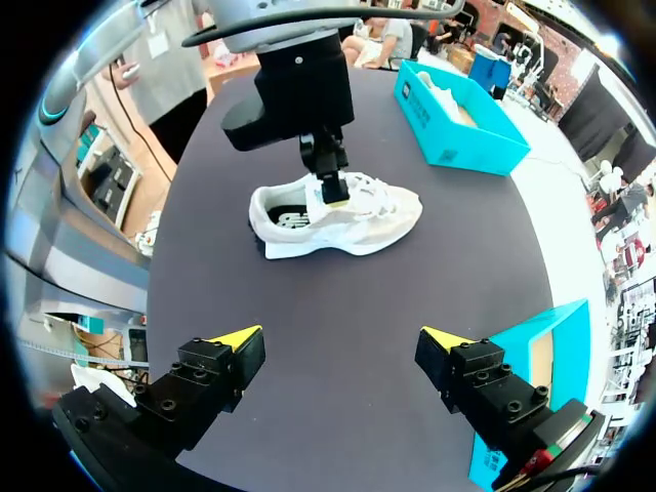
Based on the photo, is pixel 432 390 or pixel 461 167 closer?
pixel 432 390

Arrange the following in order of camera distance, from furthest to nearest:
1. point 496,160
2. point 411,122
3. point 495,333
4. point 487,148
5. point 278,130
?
point 411,122 > point 496,160 > point 487,148 > point 495,333 > point 278,130

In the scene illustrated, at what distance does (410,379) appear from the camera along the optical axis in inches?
11.90

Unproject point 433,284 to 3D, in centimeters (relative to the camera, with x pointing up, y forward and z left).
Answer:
(-5.8, 36.2, -16.3)

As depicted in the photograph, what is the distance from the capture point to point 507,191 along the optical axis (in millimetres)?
471

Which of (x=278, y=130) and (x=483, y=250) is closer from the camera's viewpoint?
(x=278, y=130)

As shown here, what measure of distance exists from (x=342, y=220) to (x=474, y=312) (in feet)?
0.991

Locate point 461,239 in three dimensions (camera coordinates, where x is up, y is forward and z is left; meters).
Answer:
(0.027, 0.399, -0.247)

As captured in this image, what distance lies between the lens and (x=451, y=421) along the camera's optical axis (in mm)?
271

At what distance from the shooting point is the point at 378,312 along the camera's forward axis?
0.340 m

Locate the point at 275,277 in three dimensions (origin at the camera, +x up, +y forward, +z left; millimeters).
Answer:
(-42, 347, 112)

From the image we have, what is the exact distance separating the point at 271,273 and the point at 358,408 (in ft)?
0.884

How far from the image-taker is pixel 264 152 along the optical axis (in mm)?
442

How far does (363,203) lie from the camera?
309 millimetres

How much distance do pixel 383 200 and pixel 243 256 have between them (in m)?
0.256

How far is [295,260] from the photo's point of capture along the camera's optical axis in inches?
14.16

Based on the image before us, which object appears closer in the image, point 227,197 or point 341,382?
point 341,382

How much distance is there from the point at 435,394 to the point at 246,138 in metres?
0.442

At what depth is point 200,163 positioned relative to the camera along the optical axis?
1.394 ft

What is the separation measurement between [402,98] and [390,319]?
620 mm

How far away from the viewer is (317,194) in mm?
290

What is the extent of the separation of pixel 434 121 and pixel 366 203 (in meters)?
0.300

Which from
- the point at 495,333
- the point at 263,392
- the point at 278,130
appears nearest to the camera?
the point at 278,130
